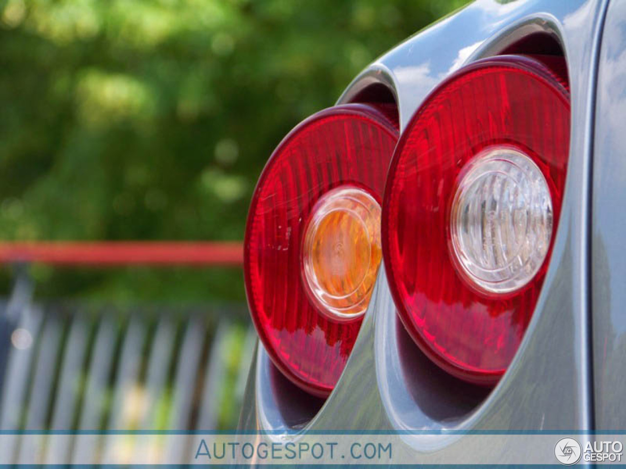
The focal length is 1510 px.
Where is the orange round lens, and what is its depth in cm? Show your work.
Location: (342, 251)
Edge pixels: (336, 317), (348, 187)
Size in pixels = sqrt((348 - 336)^2 + (317 - 187)^2) = 131 px
True size ≈ 7.3 cm
Depth = focal length * true size / size in pixels = 1510 * 7.3 / 131 = 84.1 cm
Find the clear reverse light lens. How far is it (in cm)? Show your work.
Location: (501, 221)
Edge pixels: (496, 293), (505, 147)
Size in pixels = sqrt((505 - 496)^2 + (293 - 147)^2) = 146 px
True size ≈ 7.0 cm
Depth = focal length * true size / size in pixels = 1510 * 7.0 / 146 = 72.4 cm
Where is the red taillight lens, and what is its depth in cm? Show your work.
Location: (477, 211)
Edge pixels: (449, 371), (504, 56)
Size in pixels = sqrt((504 - 449)^2 + (371 - 56)^2) = 320 px
True size ≈ 15.6 cm
Depth = focal length * true size / size in pixels = 1510 * 15.6 / 320 = 73.6 cm
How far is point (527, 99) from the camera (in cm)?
71.5
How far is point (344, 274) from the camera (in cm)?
83.6
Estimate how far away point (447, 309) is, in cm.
74.5
